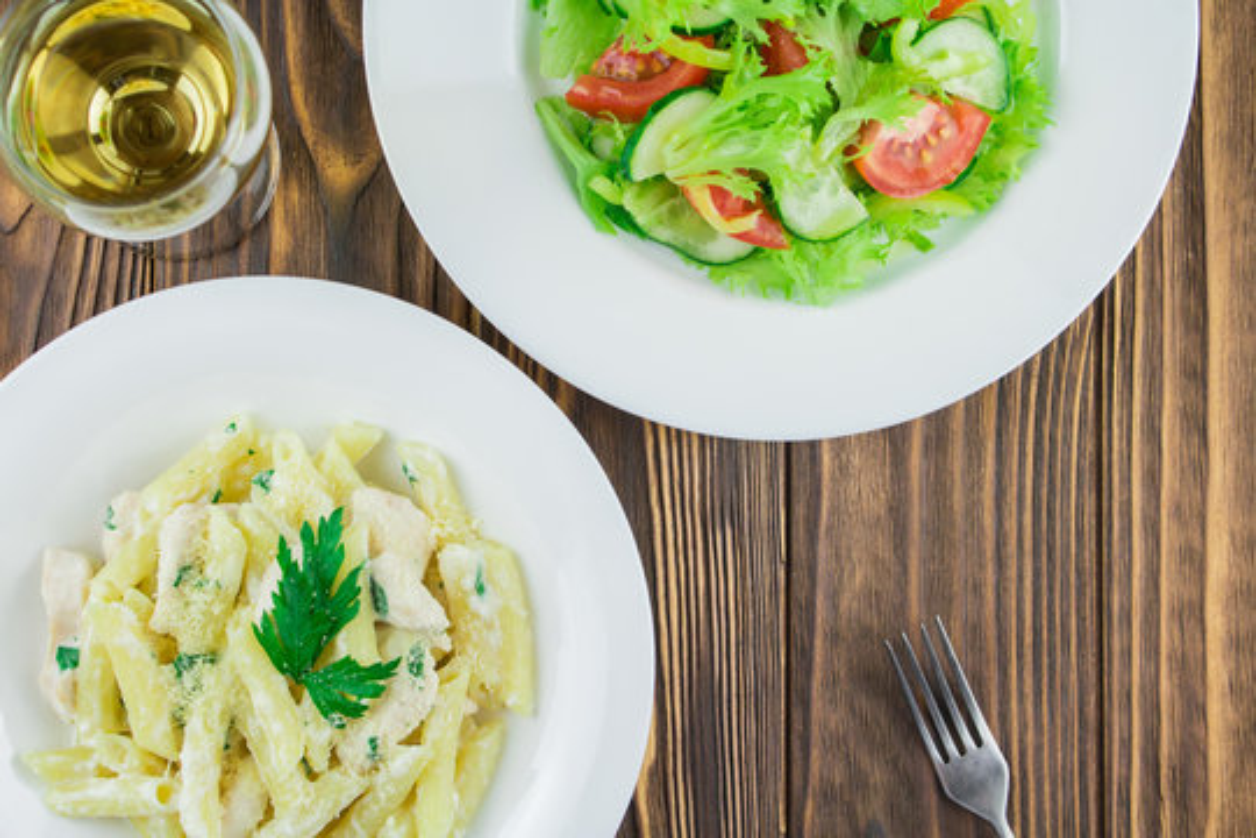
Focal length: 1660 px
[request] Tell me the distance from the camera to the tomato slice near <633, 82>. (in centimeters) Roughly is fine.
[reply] 52
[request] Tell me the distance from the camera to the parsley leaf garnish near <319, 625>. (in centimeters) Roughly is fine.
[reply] 50
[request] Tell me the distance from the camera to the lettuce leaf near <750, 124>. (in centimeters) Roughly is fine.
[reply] 50
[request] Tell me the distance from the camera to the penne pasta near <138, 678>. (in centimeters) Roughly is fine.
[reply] 49
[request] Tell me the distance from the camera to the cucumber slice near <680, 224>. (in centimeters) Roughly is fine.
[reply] 52
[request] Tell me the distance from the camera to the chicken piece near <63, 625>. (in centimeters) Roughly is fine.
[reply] 51
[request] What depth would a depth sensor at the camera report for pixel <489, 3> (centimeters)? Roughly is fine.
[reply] 51
